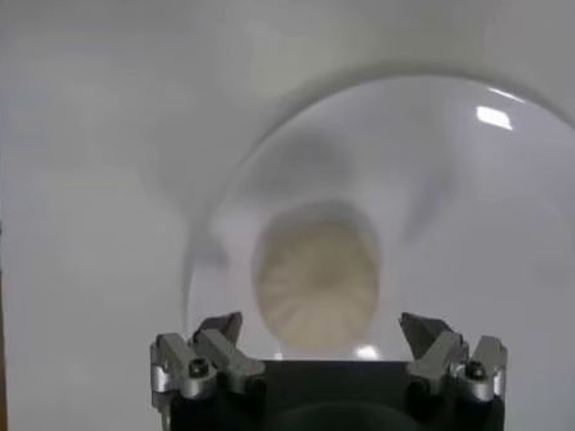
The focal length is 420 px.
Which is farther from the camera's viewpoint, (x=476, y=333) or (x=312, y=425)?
(x=476, y=333)

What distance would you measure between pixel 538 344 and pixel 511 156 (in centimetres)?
13.0

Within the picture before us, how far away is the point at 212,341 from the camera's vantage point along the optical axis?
0.169 metres

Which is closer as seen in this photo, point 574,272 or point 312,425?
point 312,425

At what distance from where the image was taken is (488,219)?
28.1 centimetres

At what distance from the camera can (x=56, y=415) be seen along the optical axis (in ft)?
0.891

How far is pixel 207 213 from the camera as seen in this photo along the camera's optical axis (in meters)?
0.284

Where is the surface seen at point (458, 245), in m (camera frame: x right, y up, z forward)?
(0.117, -0.021, 0.281)

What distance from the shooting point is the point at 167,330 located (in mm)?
277

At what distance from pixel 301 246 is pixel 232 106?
107 mm

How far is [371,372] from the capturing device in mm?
156

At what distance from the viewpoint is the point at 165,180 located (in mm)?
285

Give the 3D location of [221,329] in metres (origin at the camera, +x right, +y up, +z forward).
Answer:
(-0.030, -0.051, 0.188)

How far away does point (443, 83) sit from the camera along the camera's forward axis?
0.855 feet

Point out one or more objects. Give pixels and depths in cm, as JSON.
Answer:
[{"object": "bun", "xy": [318, 276], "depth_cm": 27.4}, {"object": "plate", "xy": [528, 214], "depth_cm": 27.9}]

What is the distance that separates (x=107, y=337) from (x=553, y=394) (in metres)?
0.301

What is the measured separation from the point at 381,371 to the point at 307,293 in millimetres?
119
